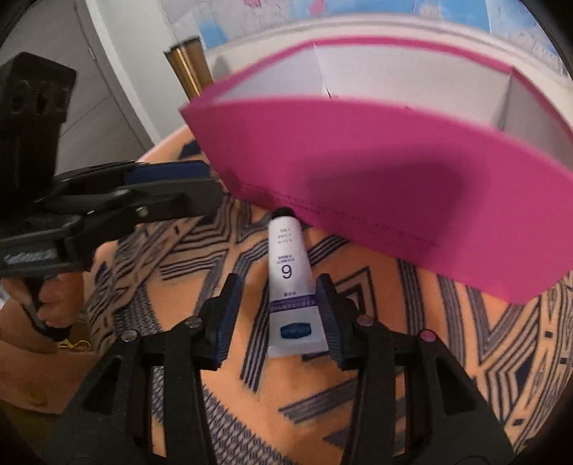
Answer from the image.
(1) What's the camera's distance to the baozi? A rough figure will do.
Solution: No baozi visible
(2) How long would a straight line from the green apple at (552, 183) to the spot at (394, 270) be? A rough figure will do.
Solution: Can't see any green apple
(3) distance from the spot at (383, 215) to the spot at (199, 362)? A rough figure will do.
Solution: 0.11 m
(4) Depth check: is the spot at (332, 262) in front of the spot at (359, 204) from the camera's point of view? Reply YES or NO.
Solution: NO
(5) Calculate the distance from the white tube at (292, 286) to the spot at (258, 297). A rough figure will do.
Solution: 0.03 m
